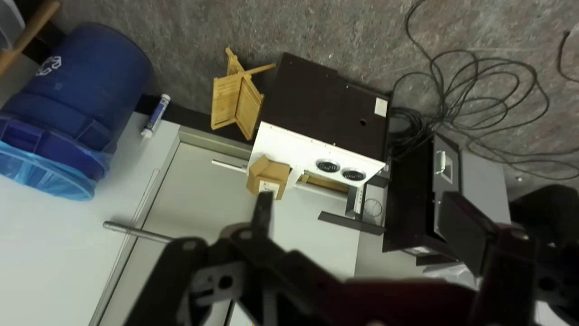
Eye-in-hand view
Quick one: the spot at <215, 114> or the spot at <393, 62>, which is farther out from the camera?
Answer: spot at <215, 114>
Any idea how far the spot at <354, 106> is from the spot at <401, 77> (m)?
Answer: 0.28
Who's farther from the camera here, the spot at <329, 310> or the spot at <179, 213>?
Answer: spot at <179, 213>
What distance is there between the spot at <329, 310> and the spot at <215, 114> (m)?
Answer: 1.94
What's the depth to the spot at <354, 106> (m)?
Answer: 1.64
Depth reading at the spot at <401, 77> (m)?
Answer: 1.66
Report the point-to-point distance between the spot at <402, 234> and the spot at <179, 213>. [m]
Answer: 1.29
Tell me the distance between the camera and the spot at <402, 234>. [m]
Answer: 1.62
